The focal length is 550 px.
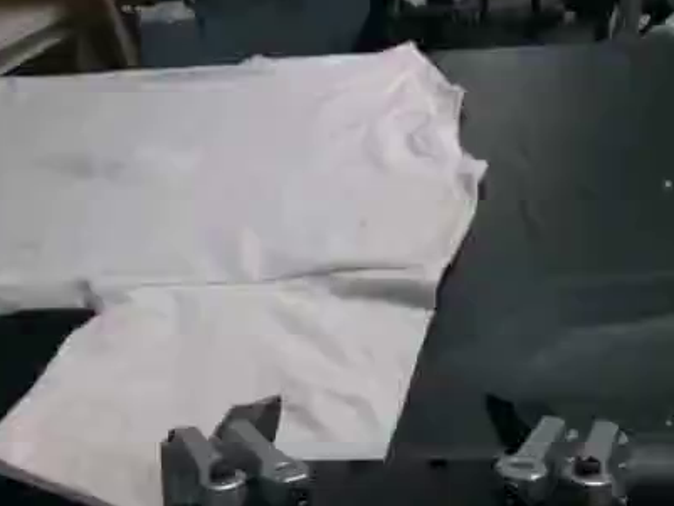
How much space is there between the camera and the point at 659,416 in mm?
238

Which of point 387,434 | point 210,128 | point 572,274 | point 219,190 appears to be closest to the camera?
point 387,434

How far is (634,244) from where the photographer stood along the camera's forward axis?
13.51 inches

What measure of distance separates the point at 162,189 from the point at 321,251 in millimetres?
161

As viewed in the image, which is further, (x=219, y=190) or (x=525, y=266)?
(x=219, y=190)

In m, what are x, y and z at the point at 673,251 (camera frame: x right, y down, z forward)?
(0.212, -0.001, 0.335)

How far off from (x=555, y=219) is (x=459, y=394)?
17.4 cm

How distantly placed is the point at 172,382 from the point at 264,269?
0.099 meters

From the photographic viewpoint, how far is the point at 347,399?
24.9 centimetres

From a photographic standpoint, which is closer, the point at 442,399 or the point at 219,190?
the point at 442,399

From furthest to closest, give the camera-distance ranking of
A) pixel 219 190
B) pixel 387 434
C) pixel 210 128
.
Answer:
pixel 210 128, pixel 219 190, pixel 387 434

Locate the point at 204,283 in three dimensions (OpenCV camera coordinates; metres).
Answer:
(-0.078, 0.018, 0.328)

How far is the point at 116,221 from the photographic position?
40.2 centimetres

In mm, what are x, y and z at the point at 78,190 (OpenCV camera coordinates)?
(-206, -49, 446)

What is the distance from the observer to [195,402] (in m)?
0.250

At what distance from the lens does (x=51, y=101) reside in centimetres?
60.4

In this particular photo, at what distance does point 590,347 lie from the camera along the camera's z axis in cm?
27.5

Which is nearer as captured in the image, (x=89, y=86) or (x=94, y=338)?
(x=94, y=338)

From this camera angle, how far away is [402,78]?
0.594m

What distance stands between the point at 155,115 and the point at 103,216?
0.183m

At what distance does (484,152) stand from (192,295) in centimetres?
27.6

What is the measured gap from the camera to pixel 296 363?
0.268m

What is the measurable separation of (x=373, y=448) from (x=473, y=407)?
0.053 meters
